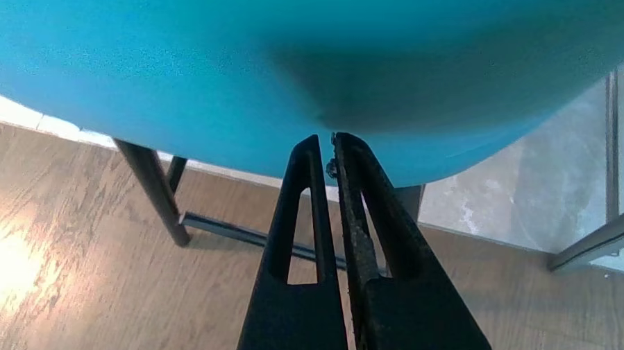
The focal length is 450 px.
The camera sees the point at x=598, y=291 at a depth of 0.774 m.
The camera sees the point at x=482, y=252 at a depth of 0.807 m.
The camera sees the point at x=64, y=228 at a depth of 0.859 m.
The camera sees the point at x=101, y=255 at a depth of 0.838 m.
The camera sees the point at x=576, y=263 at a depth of 0.718 m.
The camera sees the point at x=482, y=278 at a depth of 0.790 m.
